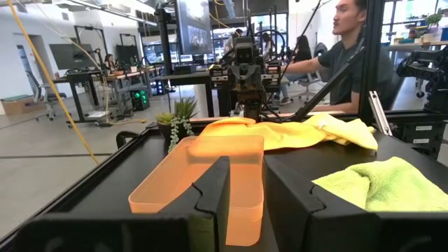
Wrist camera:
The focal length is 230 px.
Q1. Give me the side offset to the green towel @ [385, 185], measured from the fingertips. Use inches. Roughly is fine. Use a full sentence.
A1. Laterally, the green towel @ [385, 185] lies away from the gripper tips by 10 in to the right.

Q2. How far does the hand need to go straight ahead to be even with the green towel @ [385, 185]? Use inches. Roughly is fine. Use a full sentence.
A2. The along-axis distance from the fingertips to the green towel @ [385, 185] works out to 8 in.

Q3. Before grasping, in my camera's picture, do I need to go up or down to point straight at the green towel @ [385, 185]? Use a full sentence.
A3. Judging by the wrist camera, the tool tip reaches alignment with the green towel @ [385, 185] by moving down.

